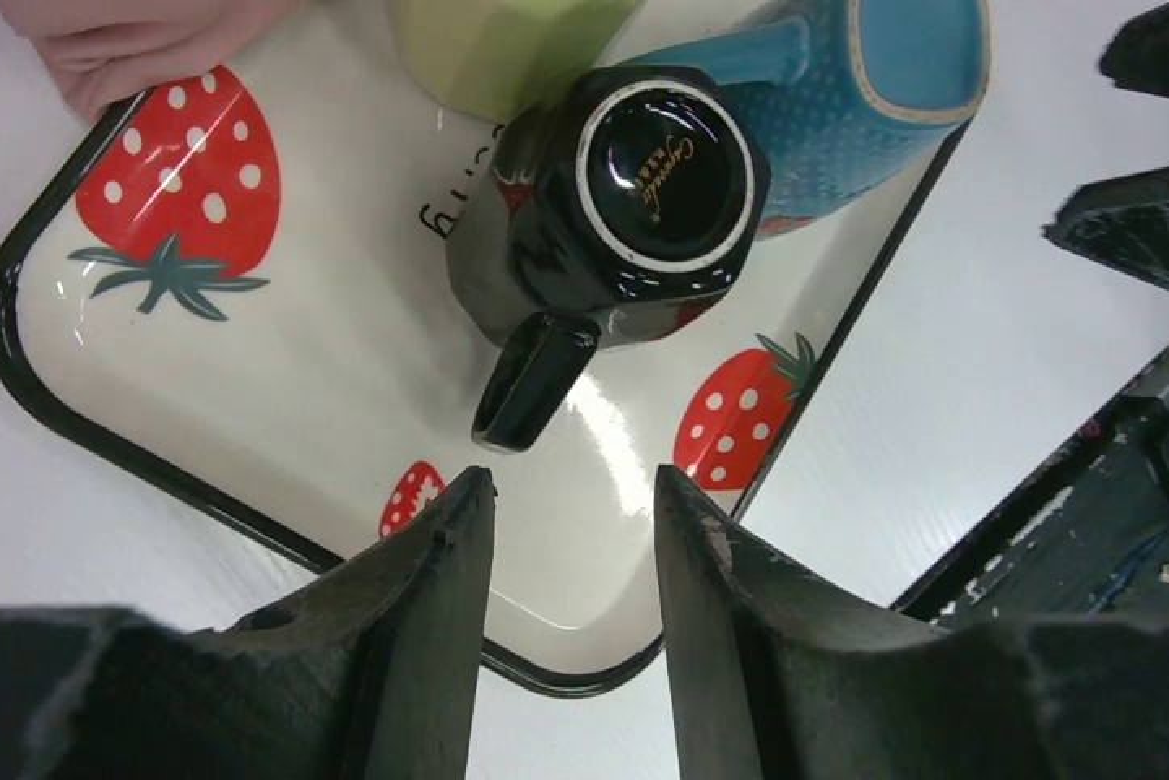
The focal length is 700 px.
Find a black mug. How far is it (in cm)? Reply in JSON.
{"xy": [606, 228], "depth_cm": 16.4}
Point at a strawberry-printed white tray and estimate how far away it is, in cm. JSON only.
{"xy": [232, 337], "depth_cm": 24.3}
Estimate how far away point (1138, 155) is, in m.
0.366
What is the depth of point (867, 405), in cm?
32.2
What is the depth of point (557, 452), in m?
0.278
